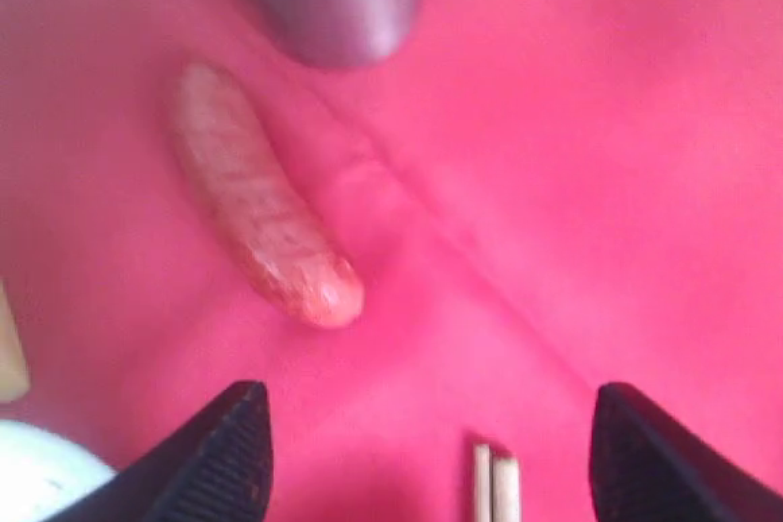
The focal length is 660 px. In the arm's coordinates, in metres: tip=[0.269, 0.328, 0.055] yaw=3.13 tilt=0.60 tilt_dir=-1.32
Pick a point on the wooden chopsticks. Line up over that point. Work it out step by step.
Wooden chopsticks: at (493, 521)
Spot straight below the gripper: (471, 418)
Offset right in the picture: about 0.006 m
Offset up in the picture: about -0.027 m
Picture right, in the arm's axes = (cos(yaw), sin(yaw)) = (cos(3.13), sin(3.13)) = (-1.000, 0.012)
Picture up, in the arm's axes = (-sin(yaw), cos(yaw)) = (-0.012, -1.000)
Move = offset right * picture right + offset up * picture up = 0.006 * (-1.000, 0.012) + (-0.027) * (-0.012, -1.000) = (-0.006, 0.027) m
Target = tip + move = (0.269, 0.328) + (-0.006, 0.027) = (0.263, 0.355) m
Length of the move = sqrt((-0.006)^2 + 0.027^2) = 0.028 m
Already lined up (within 0.02 m)? 0.028 >= 0.02, so no
